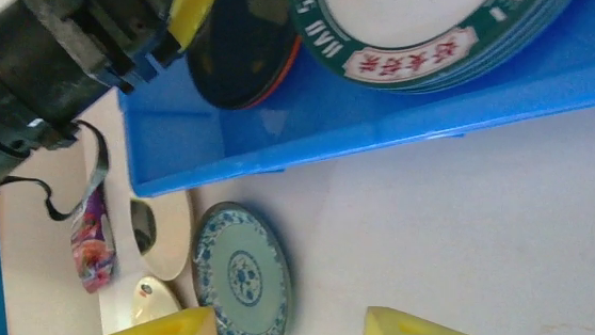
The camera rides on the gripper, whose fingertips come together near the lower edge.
> Determine the vertical component, in the gripper camera image, of the black plate at (239, 29)'s offset from the gripper's pointing line. Answer in m.
Up by 0.026 m.
> Which way to the black plate at (239, 29) from the tool tip, left or right?
Left.
> Would the black plate at (239, 29) remain out ahead of the end effector after it moves 0.75 m forward?
No.
